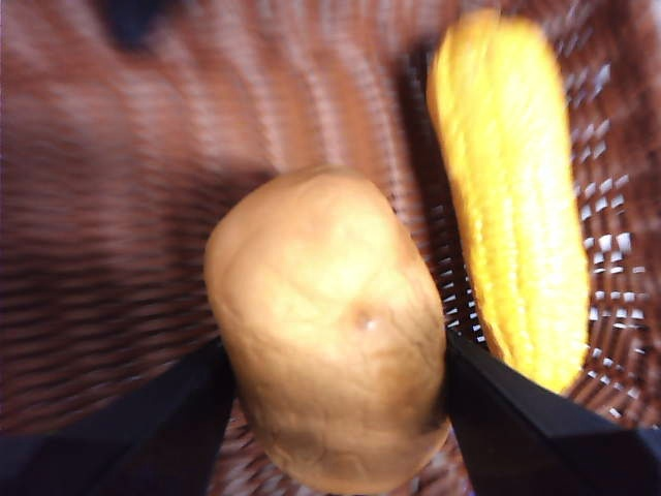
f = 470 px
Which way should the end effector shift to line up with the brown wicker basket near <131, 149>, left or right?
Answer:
left
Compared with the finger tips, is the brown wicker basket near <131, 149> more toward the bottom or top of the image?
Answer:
top
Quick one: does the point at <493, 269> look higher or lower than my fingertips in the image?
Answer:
higher
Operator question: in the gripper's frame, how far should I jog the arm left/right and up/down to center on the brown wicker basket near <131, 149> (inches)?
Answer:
left: 3.0, up: 1.8
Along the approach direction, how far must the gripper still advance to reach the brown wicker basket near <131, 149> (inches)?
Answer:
2.3
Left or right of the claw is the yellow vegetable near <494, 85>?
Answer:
right
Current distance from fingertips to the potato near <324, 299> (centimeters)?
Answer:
4.4
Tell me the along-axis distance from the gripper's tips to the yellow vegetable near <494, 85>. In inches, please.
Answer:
2.1
